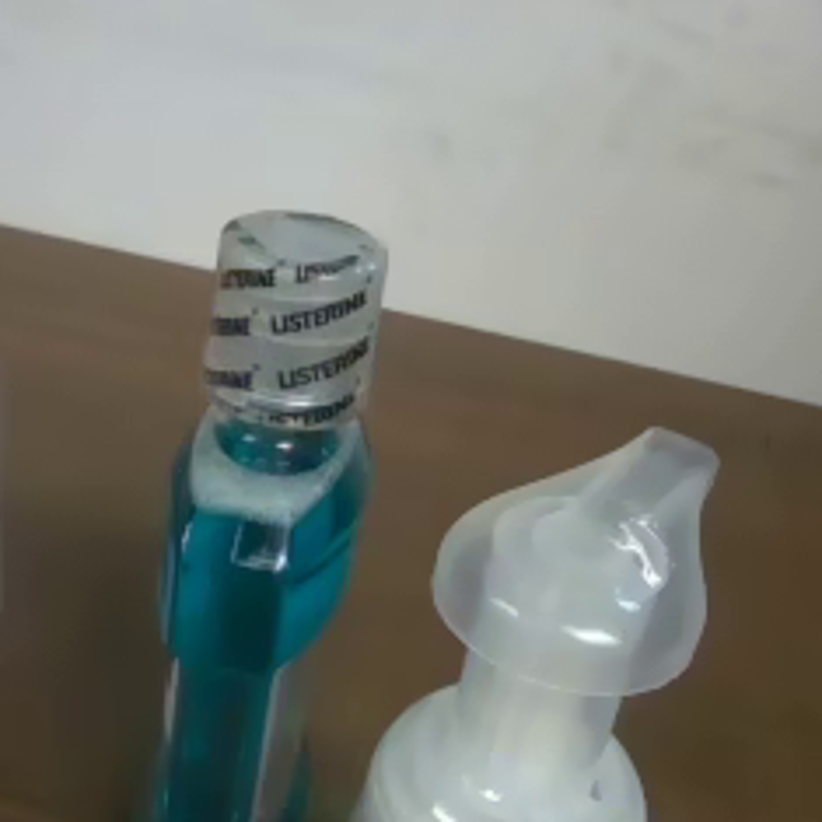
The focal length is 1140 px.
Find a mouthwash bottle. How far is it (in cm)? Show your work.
Location: (274, 466)
Endpoints: (167, 582), (332, 613)
Span in pixels = √((332 - 167)² + (613 - 582)²) = 168 px
Real span ≈ 3.2 cm
Distance = focal length × real span / span in pixels = 1140 × 3.2 / 168 = 21.7 cm
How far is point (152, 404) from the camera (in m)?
0.504
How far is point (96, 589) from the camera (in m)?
0.387
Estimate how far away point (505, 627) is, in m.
0.145
